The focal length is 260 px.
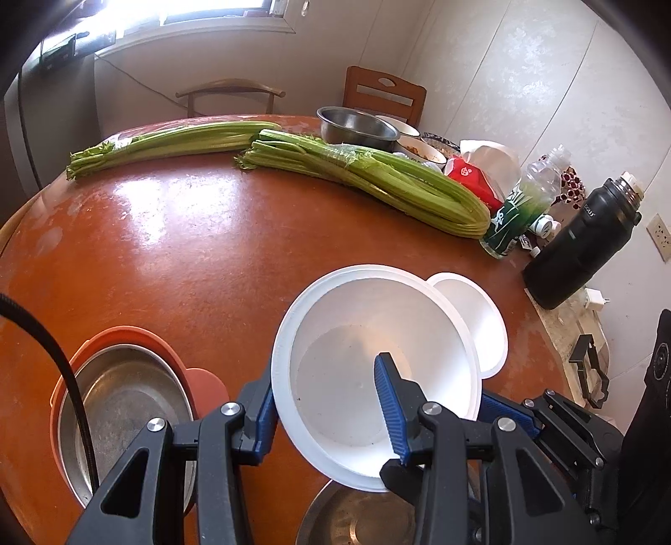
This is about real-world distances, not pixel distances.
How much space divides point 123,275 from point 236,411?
0.232 metres

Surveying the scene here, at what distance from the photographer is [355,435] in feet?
0.406

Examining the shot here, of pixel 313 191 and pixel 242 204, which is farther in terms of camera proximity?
pixel 313 191

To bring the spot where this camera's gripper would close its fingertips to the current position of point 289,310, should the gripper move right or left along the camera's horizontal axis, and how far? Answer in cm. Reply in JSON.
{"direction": "left", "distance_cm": 1.8}

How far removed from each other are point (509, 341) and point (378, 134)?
17.39 inches

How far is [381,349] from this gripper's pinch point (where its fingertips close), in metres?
0.039

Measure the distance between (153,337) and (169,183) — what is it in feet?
0.851

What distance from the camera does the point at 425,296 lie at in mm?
133

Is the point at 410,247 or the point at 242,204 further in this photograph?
the point at 410,247

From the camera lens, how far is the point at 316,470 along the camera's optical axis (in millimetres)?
162

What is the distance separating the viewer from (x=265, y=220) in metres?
0.289

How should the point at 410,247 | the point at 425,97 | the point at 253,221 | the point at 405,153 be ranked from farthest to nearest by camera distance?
the point at 425,97
the point at 405,153
the point at 410,247
the point at 253,221

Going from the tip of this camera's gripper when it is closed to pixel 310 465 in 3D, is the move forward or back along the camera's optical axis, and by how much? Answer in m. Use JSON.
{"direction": "forward", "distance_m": 0.032}

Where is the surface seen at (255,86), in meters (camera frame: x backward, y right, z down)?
(-0.797, -0.333, -0.882)

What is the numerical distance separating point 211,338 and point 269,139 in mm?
311

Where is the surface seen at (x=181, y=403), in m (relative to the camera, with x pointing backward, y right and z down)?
(-0.135, -0.098, 0.071)

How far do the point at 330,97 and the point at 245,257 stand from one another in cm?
119.4

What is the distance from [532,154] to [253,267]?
0.944m

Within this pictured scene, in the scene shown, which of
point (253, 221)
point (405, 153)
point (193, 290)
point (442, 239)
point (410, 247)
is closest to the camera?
point (193, 290)

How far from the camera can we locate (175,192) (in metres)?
0.282

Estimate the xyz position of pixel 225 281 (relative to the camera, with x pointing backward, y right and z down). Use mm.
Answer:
(-232, -103, -11)

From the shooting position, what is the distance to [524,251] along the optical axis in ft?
1.439

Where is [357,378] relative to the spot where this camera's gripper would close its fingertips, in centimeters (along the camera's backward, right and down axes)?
(-1.5, 1.4, 1.5)

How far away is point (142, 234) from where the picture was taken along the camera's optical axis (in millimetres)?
234

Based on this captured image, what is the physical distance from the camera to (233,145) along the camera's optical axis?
0.346m

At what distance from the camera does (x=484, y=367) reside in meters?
0.197

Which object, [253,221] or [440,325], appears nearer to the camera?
[440,325]
